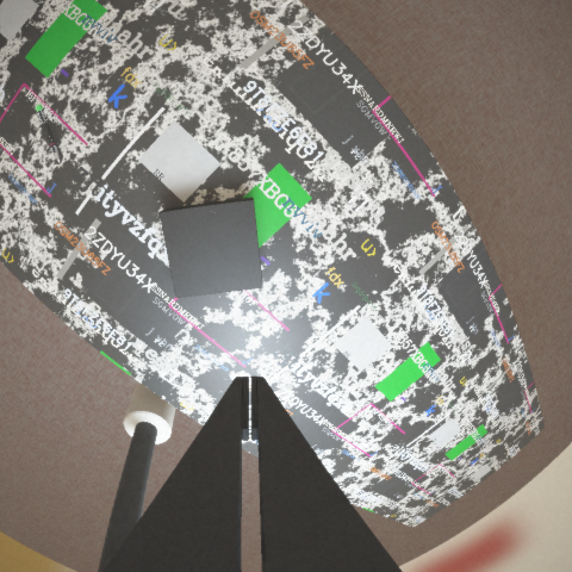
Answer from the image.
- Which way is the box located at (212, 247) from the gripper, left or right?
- Going by the photo, left.
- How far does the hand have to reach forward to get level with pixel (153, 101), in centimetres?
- Roughly 32.1 centimetres ahead of the tips.
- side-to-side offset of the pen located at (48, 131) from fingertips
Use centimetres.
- Roughly 27.6 centimetres to the left for the pen located at (48, 131).
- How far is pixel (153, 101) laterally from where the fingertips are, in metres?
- That's 0.123 metres to the left.
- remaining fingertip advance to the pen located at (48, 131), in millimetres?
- Looks like 305 millimetres.
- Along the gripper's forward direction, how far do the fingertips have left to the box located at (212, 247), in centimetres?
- 29.3 centimetres more.
